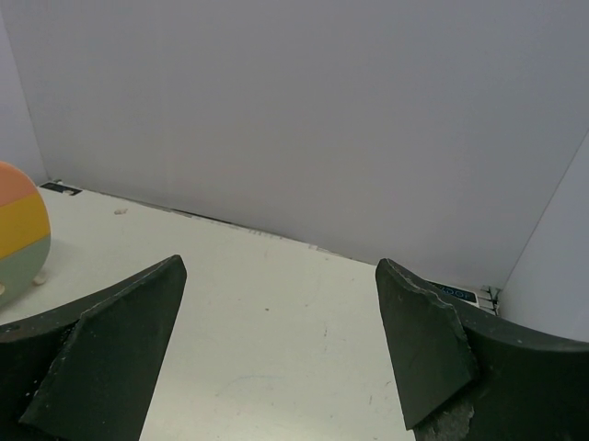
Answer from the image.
From the lens, the spot at pixel column 361, row 421 is about 485 mm away.
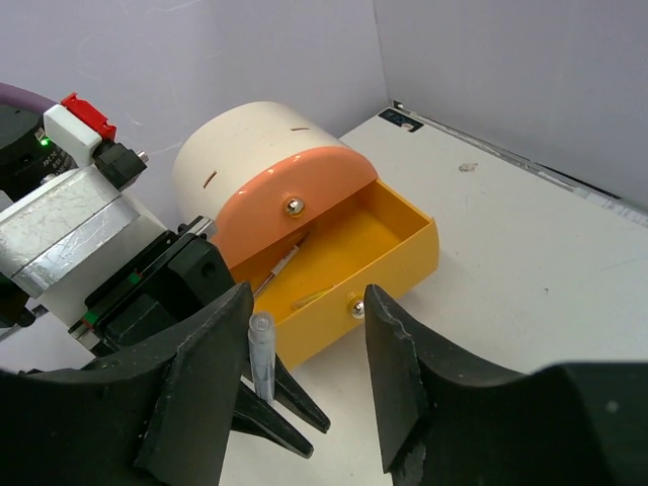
From the lens, the spot at pixel column 39, row 43 is about 524 mm away.
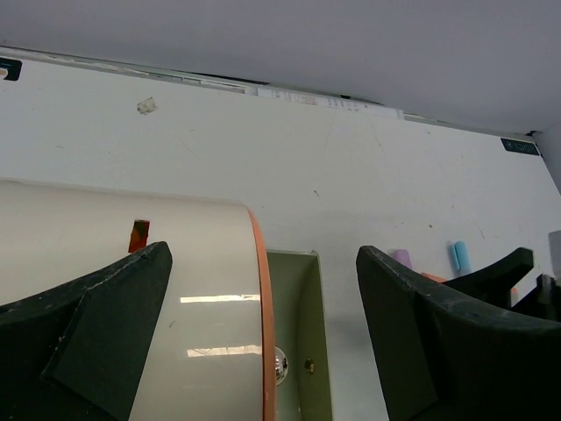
From the lens, the spot at pixel column 130, row 310 is about 112 mm away.
